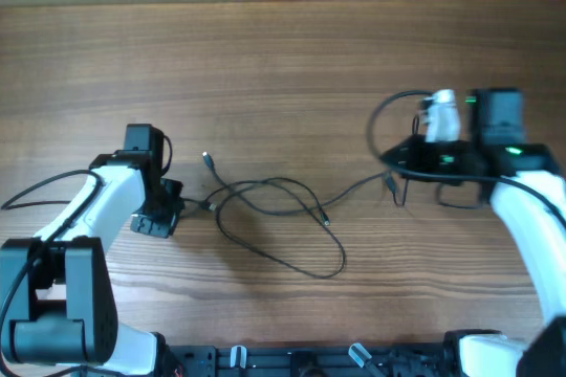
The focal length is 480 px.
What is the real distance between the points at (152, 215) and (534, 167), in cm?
54.6
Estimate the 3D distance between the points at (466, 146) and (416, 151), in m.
0.067
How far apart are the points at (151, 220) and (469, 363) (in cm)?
52.6
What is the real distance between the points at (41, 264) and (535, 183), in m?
0.524
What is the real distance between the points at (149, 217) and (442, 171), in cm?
45.9
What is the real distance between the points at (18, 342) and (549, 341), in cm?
48.1
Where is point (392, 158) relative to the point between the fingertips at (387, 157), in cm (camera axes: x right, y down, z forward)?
0.6, 0.3, -1.3
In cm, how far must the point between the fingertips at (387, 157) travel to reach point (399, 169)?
4.8
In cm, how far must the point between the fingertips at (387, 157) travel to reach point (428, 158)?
10.4
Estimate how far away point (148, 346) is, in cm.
66.4
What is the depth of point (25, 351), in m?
0.446
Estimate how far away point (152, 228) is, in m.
0.802
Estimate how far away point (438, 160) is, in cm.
68.2
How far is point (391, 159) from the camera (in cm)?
77.4
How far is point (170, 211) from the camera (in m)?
0.801
